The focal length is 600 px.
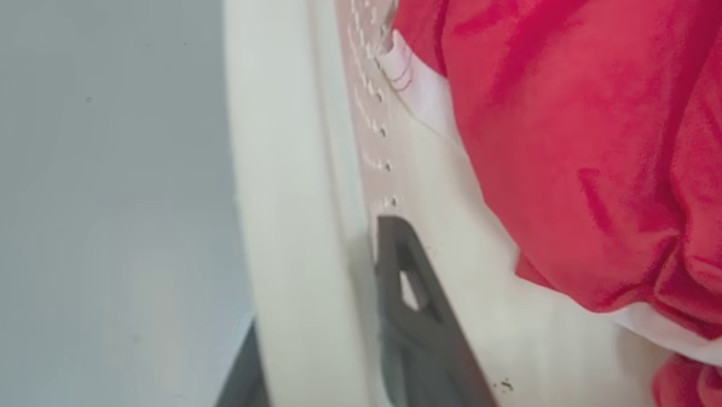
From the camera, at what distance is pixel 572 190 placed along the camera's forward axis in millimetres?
196

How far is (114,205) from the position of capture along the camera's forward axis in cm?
21.7

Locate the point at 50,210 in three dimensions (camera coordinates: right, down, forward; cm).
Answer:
(-11.5, 0.2, 21.7)

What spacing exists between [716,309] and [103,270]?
20.5 centimetres

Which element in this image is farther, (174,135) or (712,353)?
(174,135)

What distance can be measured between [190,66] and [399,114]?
0.258 feet

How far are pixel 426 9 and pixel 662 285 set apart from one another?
0.117 meters

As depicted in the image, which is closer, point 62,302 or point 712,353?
point 712,353

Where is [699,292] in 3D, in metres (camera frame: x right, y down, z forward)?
(0.103, 0.027, 0.182)

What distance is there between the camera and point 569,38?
0.189 meters

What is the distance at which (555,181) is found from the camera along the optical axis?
196 millimetres

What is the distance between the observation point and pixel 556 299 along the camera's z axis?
21.6cm

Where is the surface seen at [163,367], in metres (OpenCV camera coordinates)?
(-0.073, 0.060, 0.224)

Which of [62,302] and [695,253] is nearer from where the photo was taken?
[695,253]

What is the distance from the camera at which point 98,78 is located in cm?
21.1

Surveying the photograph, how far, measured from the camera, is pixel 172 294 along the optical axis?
221mm

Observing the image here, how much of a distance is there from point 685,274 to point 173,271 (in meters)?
0.174

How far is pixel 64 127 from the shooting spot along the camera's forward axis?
0.213 meters

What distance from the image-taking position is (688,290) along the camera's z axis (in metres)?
0.184

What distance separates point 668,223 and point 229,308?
0.508 feet

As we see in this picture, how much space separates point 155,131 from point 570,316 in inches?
6.47
